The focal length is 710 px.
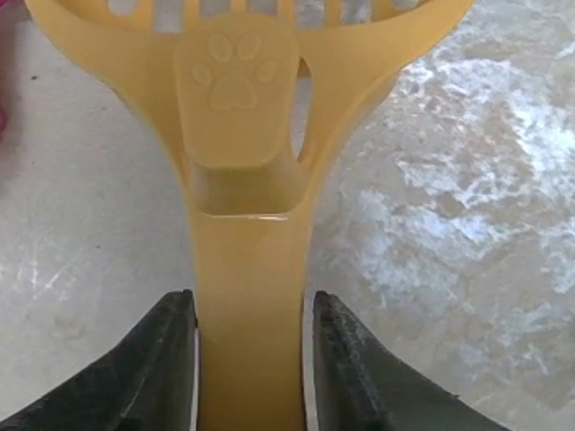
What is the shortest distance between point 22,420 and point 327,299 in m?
0.074

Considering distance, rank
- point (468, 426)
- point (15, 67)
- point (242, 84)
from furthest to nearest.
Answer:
1. point (15, 67)
2. point (242, 84)
3. point (468, 426)

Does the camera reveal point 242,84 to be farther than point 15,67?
No

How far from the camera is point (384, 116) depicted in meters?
0.197

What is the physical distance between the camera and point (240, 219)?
124mm

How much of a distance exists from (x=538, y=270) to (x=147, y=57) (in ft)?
0.421

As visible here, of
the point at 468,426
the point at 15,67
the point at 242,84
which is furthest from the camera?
the point at 15,67

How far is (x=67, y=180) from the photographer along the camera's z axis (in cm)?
19.8

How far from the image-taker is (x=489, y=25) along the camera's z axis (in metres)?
0.194

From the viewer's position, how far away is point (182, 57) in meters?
0.109

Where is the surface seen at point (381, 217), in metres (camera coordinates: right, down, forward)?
(0.026, 0.001, 0.200)

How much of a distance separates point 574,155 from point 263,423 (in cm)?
12.6

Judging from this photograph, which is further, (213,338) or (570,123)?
(570,123)

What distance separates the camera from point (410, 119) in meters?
0.197

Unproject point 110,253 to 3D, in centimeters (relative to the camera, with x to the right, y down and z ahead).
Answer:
(-5.1, 1.1, 20.1)

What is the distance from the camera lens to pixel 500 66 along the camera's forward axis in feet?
0.640

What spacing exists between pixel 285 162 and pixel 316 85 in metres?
0.024

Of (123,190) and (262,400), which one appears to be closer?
(262,400)

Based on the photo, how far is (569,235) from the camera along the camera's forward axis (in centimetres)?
20.1

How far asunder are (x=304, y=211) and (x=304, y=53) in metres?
0.029

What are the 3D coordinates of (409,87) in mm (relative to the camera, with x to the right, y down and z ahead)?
(33, -35, 196)

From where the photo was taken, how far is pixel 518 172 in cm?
19.9

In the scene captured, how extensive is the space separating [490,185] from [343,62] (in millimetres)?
87
